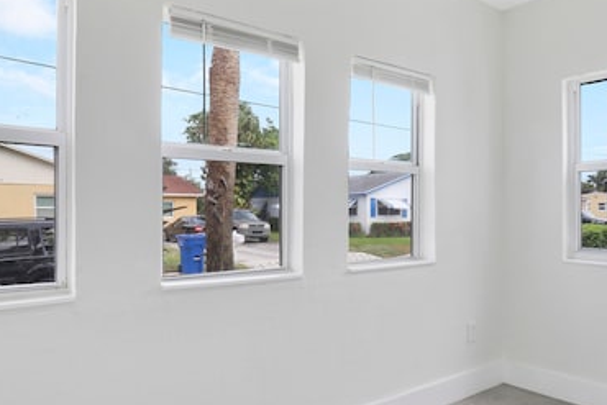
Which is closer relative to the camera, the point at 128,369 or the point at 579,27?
the point at 128,369

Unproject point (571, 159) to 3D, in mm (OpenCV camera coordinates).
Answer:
(1852, -295, 3233)

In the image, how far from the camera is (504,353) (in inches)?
138

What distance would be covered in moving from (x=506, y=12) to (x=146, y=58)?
2706 millimetres

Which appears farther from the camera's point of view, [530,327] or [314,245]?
[530,327]

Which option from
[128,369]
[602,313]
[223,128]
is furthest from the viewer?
[602,313]

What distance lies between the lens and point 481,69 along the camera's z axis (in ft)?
11.3

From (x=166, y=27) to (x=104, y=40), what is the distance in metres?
0.30

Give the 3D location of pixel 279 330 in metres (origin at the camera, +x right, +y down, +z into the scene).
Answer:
(-0.11, 0.63, 2.44)

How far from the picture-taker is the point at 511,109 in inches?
139

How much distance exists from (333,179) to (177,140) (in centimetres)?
81

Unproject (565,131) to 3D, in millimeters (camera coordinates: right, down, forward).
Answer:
(1792, -483, 3218)

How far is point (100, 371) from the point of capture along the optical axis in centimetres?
199

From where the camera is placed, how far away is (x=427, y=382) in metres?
3.03

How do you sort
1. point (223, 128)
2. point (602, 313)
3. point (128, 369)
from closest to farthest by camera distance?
point (128, 369)
point (223, 128)
point (602, 313)

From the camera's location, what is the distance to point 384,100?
3.02 m

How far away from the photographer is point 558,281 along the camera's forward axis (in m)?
3.21

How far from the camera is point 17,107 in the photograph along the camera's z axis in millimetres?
1955

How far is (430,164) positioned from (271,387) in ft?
5.48

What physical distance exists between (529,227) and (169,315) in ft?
8.29

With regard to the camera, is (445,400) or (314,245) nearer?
(314,245)

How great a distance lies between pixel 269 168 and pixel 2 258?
3.87ft

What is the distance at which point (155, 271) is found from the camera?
213 cm
